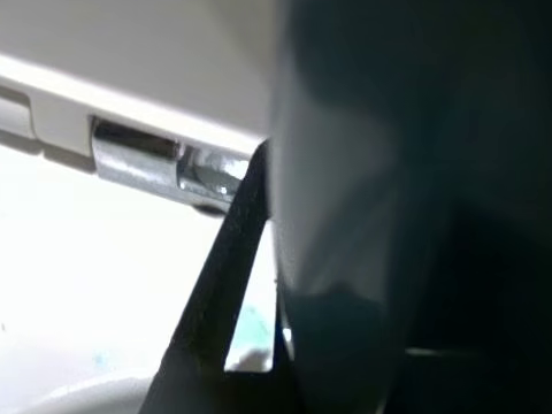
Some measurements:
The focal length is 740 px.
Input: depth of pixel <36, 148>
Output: approximately 10.4 inches
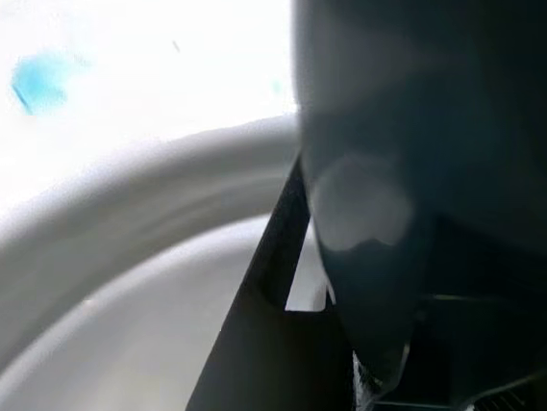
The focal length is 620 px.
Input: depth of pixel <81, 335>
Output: approximately 8.7 inches
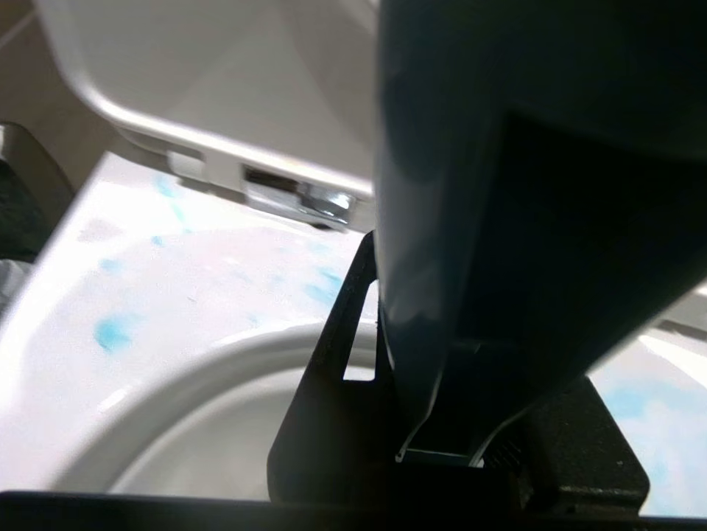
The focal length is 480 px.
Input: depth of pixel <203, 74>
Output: approximately 8.1 inches
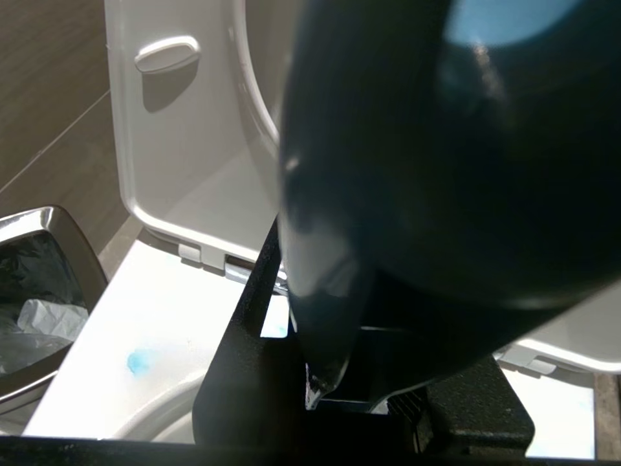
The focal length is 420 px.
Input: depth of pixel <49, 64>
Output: approximately 22.8 inches
